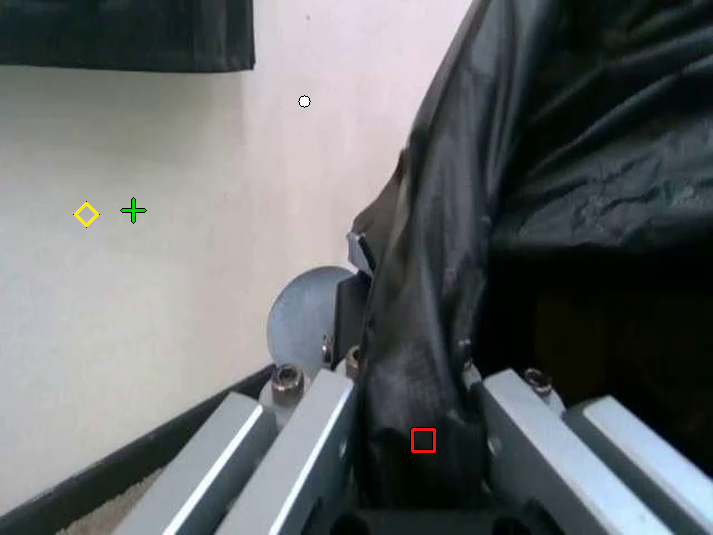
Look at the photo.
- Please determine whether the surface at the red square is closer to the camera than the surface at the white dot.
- yes
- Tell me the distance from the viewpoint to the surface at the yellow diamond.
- The camera is separated from the surface at the yellow diamond by 0.332 m.
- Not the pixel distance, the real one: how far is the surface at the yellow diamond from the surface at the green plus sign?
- The Euclidean distance from the surface at the yellow diamond to the surface at the green plus sign measures 0.039 m.
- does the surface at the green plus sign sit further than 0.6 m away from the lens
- no
